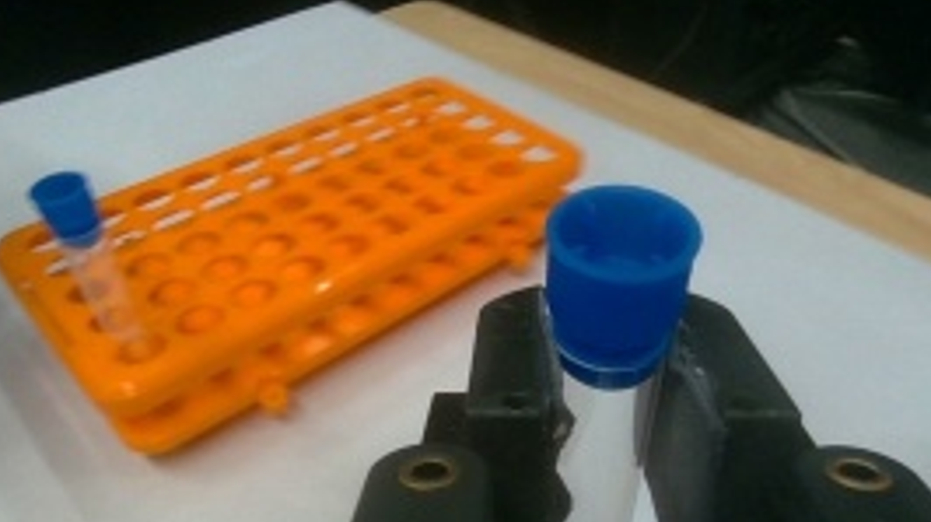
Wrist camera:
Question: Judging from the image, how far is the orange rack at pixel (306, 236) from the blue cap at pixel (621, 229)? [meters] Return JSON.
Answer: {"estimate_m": 0.265}

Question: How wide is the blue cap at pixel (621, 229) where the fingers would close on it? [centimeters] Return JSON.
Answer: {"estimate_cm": 1.3}

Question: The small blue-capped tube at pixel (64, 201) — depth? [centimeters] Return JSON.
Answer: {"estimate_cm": 22.0}

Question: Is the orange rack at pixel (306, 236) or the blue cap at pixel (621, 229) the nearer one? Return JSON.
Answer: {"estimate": "blue cap"}

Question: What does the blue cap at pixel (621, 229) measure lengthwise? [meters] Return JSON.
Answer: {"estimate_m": 0.021}

